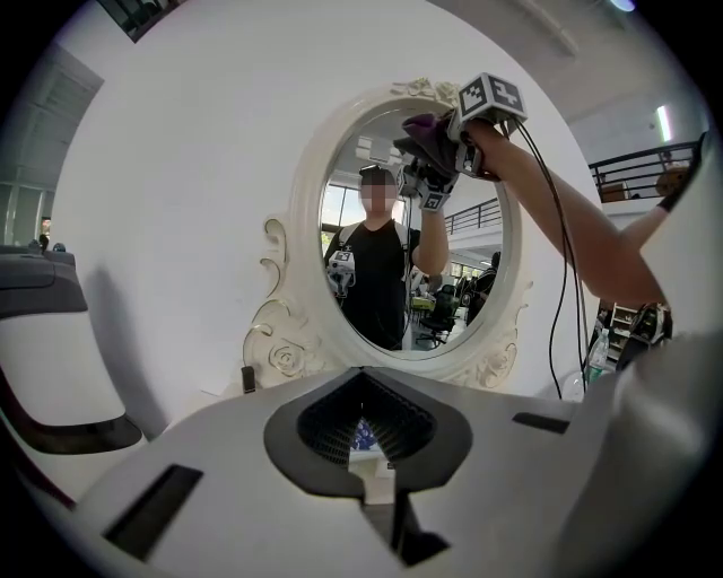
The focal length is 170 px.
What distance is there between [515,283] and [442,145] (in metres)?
0.352

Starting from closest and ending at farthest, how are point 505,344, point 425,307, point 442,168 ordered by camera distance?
point 442,168
point 505,344
point 425,307

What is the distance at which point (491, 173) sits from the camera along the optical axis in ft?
0.703

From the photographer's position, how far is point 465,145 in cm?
20.3

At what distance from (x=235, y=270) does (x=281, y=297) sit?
9.1 centimetres

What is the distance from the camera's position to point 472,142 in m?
0.198

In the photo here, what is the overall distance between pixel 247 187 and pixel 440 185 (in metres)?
0.396

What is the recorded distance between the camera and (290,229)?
241 millimetres

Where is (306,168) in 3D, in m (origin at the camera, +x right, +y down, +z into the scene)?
(-0.086, -0.187, 0.232)

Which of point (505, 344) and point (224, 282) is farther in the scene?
point (505, 344)

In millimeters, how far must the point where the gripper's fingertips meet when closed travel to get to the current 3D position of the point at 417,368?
247

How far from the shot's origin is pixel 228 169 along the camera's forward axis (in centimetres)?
21.6

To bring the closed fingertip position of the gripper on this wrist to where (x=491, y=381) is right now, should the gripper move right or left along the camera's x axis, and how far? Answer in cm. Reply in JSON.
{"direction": "right", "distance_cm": 33.3}

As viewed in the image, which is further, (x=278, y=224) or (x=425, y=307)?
(x=425, y=307)

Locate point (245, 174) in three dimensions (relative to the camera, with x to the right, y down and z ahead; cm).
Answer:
(-19.2, -18.8, 22.2)

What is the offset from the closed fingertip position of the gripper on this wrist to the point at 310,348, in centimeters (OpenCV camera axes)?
(-9.5, 5.3, 16.7)

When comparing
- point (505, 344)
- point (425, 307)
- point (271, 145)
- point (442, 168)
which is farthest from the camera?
point (425, 307)

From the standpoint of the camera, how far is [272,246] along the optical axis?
0.244m

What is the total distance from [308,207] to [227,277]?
17.6 cm

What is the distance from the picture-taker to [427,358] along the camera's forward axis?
0.335 m

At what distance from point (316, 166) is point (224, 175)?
0.547 ft

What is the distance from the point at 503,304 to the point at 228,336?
58.1cm

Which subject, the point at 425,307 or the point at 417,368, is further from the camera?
the point at 425,307

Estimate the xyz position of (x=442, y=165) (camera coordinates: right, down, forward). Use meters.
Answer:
(0.167, -0.249, 0.287)

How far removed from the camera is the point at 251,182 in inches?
8.86

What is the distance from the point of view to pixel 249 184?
225mm

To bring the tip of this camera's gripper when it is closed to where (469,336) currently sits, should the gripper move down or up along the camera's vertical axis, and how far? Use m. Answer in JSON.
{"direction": "down", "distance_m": 0.065}
